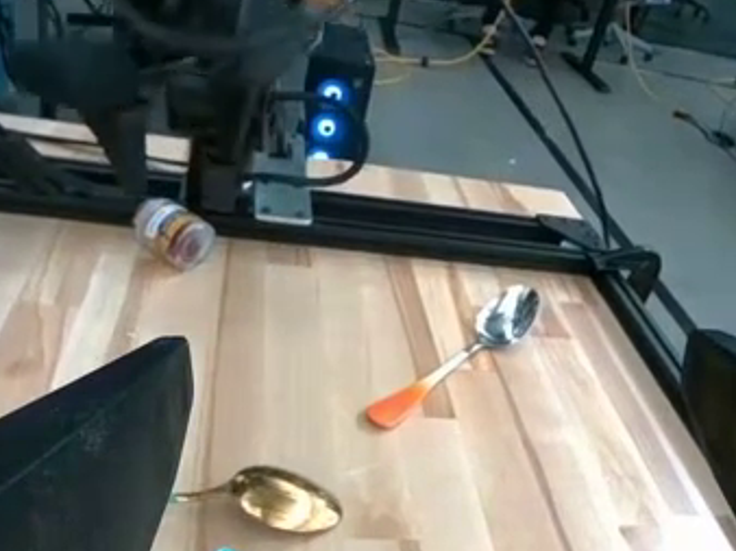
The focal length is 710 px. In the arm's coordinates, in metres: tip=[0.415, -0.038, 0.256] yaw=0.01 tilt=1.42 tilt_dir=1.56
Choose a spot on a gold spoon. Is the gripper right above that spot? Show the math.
Gold spoon: at (284, 499)
Spot straight below the gripper: below the picture
Error right in the picture ≈ -0.027 m
Error up in the picture ≈ 0.190 m
Picture right, in the arm's axes = (cos(yaw), sin(yaw)) = (cos(0.01), sin(0.01)) = (1.000, 0.010)
Picture up, in the arm's axes = (-sin(yaw), cos(yaw)) = (-0.010, 1.000)
Move = error right · picture right + error up · picture up = -0.027 · (1.000, 0.010) + 0.190 · (-0.010, 1.000) = (-0.029, 0.190) m
Target = tip + move = (0.415, -0.038) + (-0.029, 0.190) = (0.386, 0.152) m
Distance to move = √((-0.029)² + 0.190²) = 0.192 m
Lined up (within 0.02 m)? 0.192 ≥ 0.02, so no
